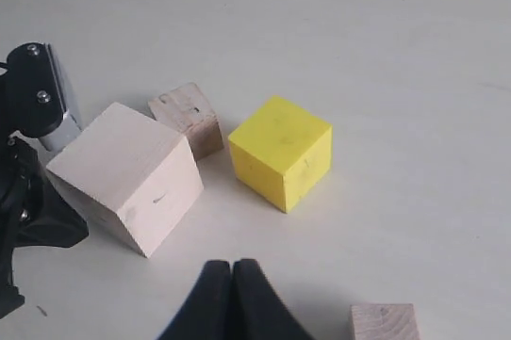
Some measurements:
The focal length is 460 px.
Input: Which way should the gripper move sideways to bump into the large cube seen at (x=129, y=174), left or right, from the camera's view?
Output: left
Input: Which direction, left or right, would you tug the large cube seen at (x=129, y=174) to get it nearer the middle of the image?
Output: right
